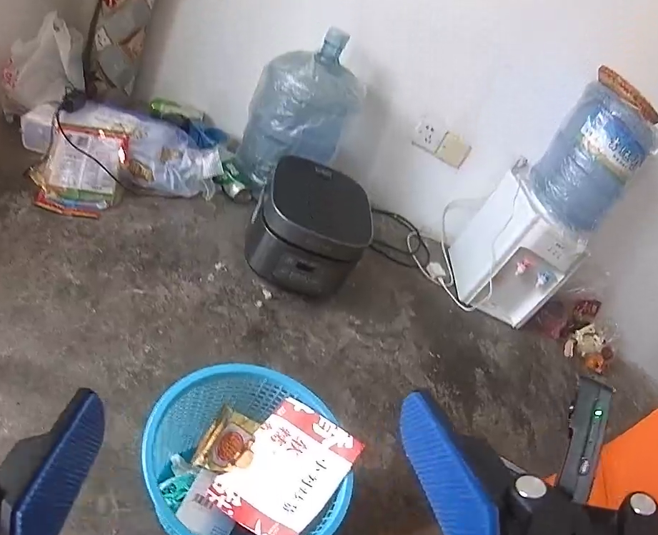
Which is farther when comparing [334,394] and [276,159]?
[276,159]

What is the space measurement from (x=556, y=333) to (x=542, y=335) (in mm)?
75

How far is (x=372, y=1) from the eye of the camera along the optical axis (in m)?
1.038

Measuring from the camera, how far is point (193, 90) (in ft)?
4.075

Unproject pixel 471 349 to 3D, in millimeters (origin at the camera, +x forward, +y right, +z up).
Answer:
(1162, 398, -220)

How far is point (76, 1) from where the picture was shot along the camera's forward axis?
38.67 inches

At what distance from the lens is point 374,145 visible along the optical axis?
130.4 centimetres

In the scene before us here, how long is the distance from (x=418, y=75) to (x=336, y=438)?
101.5cm

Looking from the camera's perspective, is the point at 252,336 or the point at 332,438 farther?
the point at 252,336

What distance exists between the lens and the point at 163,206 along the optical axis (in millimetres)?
990

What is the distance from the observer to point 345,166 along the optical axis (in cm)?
136.2

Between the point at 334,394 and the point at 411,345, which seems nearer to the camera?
the point at 334,394

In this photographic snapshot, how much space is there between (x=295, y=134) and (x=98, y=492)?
88.3cm

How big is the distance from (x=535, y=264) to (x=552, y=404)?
0.427 metres

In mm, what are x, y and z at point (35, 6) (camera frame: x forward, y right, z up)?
(836, -747, 731)

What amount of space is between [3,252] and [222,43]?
2.770 ft

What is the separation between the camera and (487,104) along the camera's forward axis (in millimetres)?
1178

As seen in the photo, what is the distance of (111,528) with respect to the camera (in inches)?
19.30

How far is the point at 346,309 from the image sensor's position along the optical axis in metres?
1.033

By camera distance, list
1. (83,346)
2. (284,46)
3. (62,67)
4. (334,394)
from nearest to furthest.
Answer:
1. (83,346)
2. (334,394)
3. (62,67)
4. (284,46)

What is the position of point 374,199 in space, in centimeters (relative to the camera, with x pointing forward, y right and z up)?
(142.0, 14.9, 21.9)

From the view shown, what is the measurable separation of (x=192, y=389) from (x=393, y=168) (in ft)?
3.359

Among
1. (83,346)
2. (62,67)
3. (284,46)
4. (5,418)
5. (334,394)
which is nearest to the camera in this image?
(5,418)
